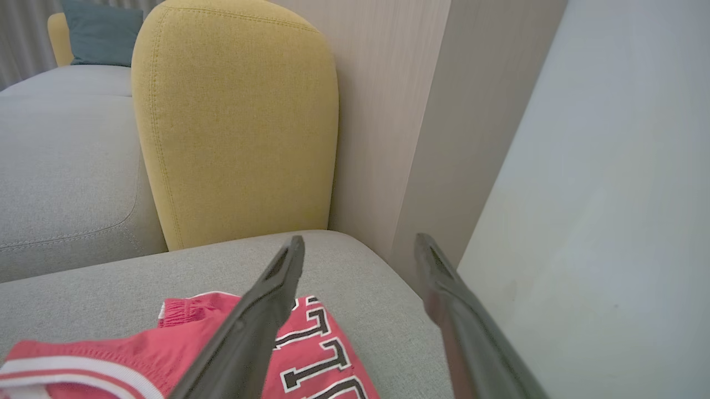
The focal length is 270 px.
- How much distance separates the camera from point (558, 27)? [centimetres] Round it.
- 39 centimetres
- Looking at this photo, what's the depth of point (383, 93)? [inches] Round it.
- 16 inches
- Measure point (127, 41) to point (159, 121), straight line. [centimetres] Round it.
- 229 centimetres
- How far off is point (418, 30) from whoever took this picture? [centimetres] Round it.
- 34 centimetres
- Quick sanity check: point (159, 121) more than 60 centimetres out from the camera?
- No
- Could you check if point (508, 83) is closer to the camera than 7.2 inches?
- No
